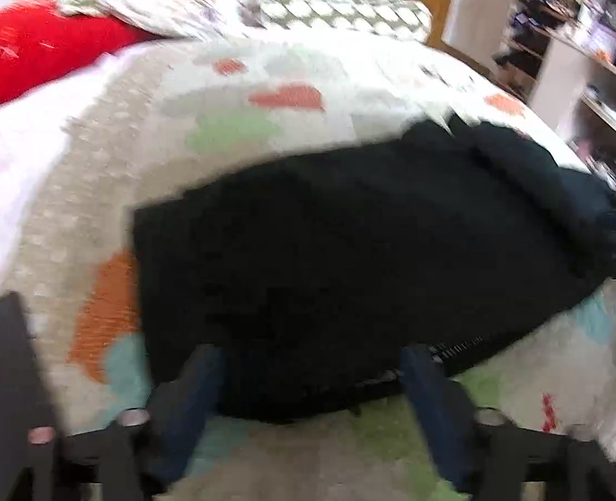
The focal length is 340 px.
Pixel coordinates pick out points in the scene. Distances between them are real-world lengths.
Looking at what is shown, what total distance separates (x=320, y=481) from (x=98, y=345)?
0.464ft

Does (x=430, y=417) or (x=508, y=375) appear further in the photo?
(x=508, y=375)

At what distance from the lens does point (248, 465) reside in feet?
0.44

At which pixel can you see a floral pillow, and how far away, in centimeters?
(162, 3), 48.7 centimeters

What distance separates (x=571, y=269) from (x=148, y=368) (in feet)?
0.93

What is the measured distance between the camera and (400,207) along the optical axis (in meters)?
0.21

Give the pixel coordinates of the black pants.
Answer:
(357, 262)

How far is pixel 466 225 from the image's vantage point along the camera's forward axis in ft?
0.69

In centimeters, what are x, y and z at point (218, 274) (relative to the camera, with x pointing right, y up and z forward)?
(-4.5, -1.2, 16.7)

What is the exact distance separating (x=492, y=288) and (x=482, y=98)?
43.3 cm

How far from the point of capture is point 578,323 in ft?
0.65

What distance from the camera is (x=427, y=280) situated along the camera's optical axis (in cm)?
17.6

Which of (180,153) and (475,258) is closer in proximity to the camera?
(475,258)

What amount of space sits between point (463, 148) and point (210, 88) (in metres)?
0.32

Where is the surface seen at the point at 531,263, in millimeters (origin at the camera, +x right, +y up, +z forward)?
(152, -8, 197)

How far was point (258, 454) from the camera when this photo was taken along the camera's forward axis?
139 mm

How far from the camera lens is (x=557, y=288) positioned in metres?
0.19

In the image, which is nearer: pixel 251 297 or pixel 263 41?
pixel 251 297

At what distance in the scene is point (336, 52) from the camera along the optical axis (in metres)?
0.54

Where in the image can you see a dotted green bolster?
(345,10)
